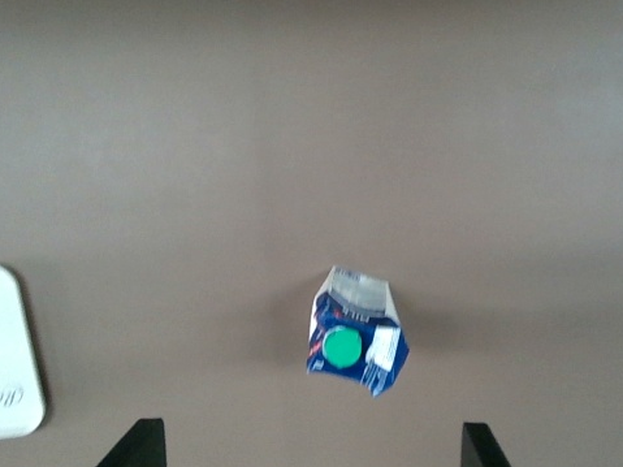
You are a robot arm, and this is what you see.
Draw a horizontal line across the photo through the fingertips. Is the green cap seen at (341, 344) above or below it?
In the photo, the green cap seen at (341, 344) is above the fingertips.
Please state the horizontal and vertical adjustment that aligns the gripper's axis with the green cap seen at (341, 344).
Move the gripper 0.4 cm to the right and 5.0 cm down.
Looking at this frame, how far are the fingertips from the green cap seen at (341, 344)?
Close to 26.9 cm.
